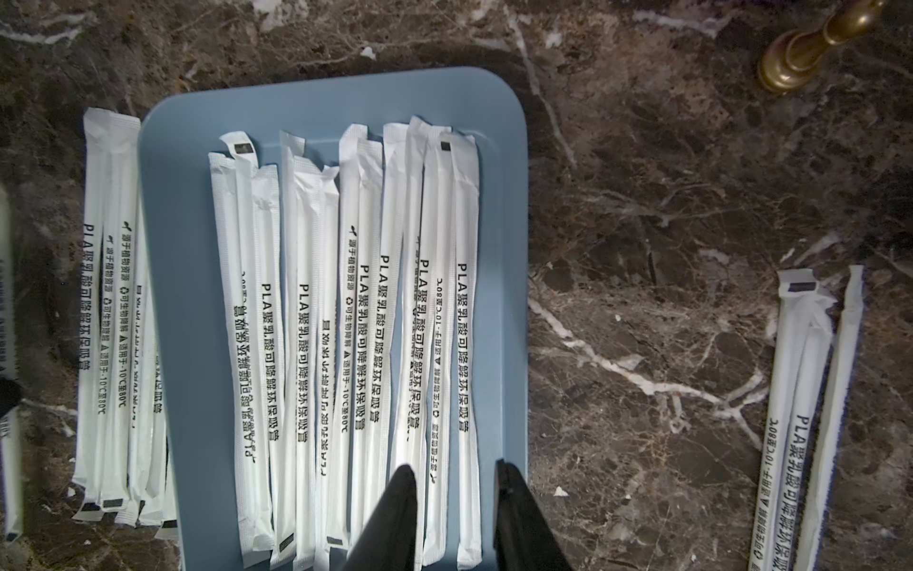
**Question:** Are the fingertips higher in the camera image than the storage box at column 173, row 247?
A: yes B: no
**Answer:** B

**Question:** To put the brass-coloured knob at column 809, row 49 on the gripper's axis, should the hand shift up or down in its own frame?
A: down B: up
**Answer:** B

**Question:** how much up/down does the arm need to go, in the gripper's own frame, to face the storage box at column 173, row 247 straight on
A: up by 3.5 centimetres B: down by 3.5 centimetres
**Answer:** A

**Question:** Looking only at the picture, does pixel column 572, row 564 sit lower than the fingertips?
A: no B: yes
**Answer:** B

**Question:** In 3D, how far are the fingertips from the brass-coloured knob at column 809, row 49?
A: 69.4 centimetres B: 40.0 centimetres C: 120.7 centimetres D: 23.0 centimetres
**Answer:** D

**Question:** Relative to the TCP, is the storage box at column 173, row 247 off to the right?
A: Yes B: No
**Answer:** B

